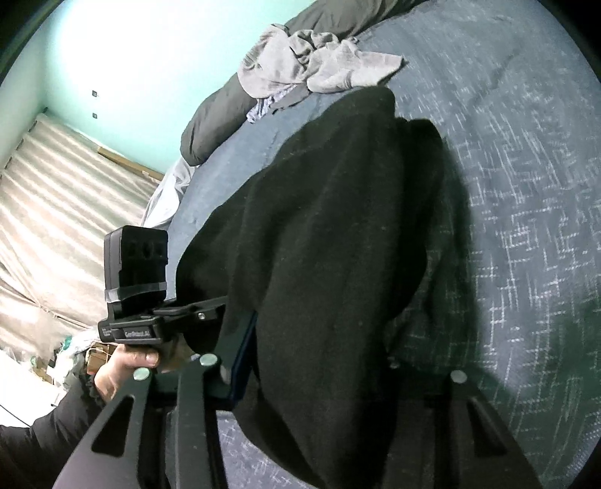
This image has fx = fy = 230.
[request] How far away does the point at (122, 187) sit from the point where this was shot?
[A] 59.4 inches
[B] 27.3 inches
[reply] [A]
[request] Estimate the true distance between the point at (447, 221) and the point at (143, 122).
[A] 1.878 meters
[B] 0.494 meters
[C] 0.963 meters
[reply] [A]
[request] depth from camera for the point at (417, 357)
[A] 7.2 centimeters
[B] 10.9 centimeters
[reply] [B]
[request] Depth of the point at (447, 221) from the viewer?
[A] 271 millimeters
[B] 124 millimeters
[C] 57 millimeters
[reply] [B]
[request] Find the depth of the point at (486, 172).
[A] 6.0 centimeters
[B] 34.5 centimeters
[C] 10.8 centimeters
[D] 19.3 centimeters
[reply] [C]
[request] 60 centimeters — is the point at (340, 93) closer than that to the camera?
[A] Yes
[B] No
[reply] [A]
